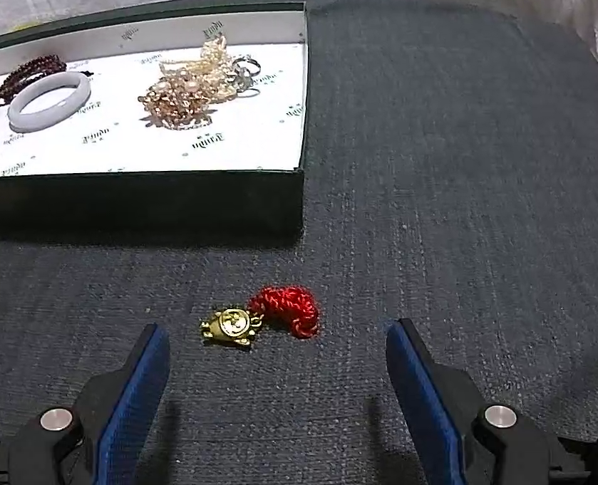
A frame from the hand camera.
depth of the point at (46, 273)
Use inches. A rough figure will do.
7
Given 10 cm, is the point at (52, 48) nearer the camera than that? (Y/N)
N.
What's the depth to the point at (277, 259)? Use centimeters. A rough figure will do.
18
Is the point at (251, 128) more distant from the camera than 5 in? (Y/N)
Y.
